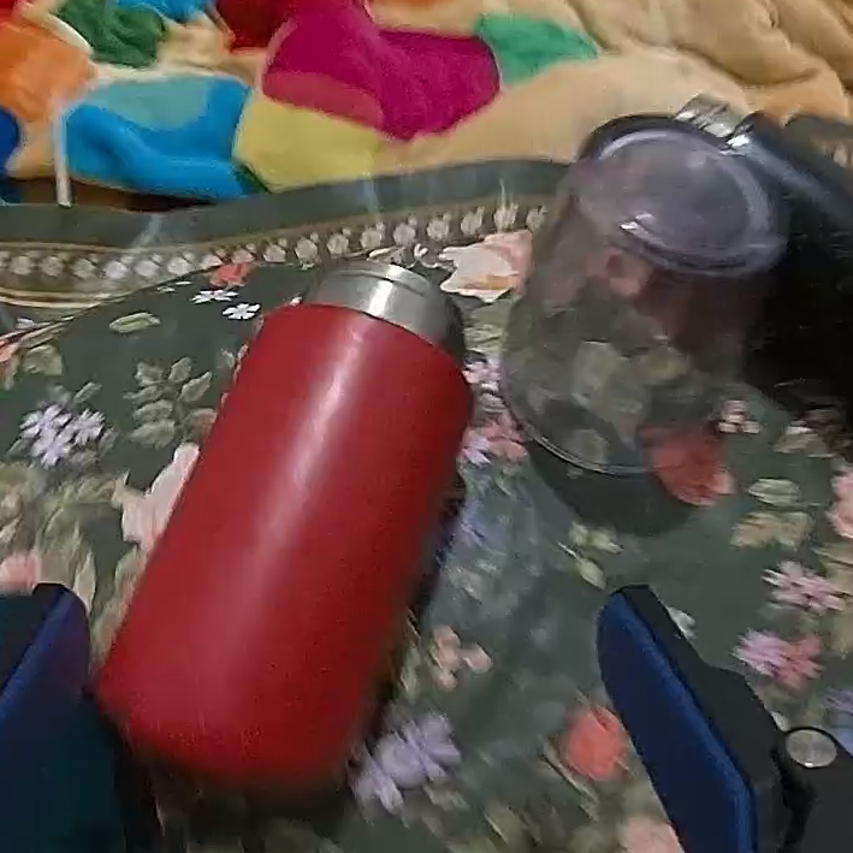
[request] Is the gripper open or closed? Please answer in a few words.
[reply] Open, with its jaws apart.
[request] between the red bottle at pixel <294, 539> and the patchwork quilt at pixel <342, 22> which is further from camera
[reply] the patchwork quilt
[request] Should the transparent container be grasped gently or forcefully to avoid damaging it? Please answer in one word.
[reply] Gently
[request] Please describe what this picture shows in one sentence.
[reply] A red cylindrical container with a silver-coloured top and a transparent container rest on a dark green floral cloth, with a multicoloured blanket behind them and the two jaws of a gripper in the foreground.
